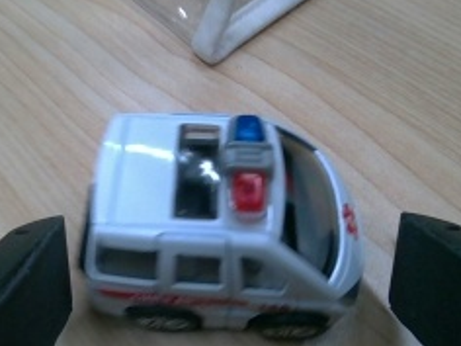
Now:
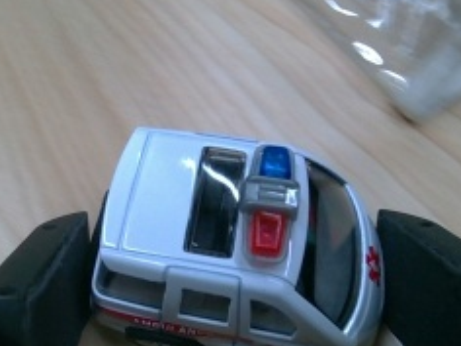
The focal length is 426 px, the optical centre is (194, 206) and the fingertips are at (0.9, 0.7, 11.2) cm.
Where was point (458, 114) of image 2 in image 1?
[249, 51]
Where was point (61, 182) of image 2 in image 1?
out of view
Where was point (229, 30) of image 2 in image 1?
[46, 10]
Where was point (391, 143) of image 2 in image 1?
[193, 85]
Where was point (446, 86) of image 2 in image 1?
[232, 28]
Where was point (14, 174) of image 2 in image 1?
out of view
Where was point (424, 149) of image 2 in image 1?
[222, 85]
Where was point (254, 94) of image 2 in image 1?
[71, 63]
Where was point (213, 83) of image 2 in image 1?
[33, 58]
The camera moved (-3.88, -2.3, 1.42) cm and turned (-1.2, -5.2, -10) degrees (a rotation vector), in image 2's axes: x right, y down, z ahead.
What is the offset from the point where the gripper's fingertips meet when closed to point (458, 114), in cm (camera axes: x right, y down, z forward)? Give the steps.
Same point in image 1: (249, 51)
Lens distortion: small
With the camera's turn undone = (249, 51) rotated by (1.2, 5.2, 10) degrees = (317, 53)
Parallax in x = 317 − 458 = -141 px
Pixels from centre = 317 − 194 = 123 px
Depth = (focal length × move right − pixels from centre × move ahead) ÷ parallax = (426 × (-3.88) − 123 × 1.42) ÷ (-141) = (-1652.88 − 174.66) ÷ (-141) = -1827.54 ÷ (-141) = 13.0 cm
Right of the camera = (x − centre x) × depth ÷ focal length = (458 − 194) × 13.0 ÷ 426 = 8.1 cm
Down from the camera = (y − centre y) × depth ÷ focal length = (114 − 206) × 13.0 ÷ 426 = -2.8 cm
Offset = (right, down, depth) − fingertips = (8.1, -2.8, 13.0) − (0.9, 0.7, 11.2) = (7.2, -3.5, 1.8) cm
Between the fingers? no
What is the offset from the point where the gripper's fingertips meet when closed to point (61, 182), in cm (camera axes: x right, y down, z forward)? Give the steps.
Same point in image 1: out of view, so can't triangulate
Depth by eye ≈ 12.0 cm
Right of the camera = (x − centre x) × depth ÷ focal length = (61 − 194) × 12.0 ÷ 426 = -3.7 cm
Down from the camera = (y − centre y) × depth ÷ focal length = (182 − 206) × 12.0 ÷ 426 = -0.7 cm
Offset = (right, down, depth) − fingertips = (-3.7, -0.7, 12.0) − (0.9, 0.7, 11.2) = (-4.6, -1.4, 0.8) cm
Between the fingers? maybe
